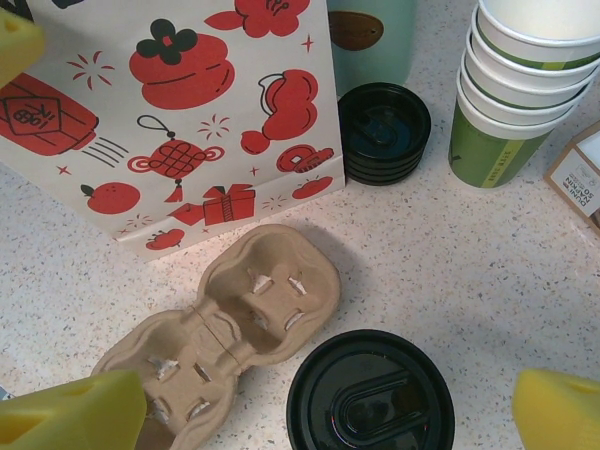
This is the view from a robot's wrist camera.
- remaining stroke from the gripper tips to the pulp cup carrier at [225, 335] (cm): 17.0
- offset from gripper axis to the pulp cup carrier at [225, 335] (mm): left by 76, down by 123
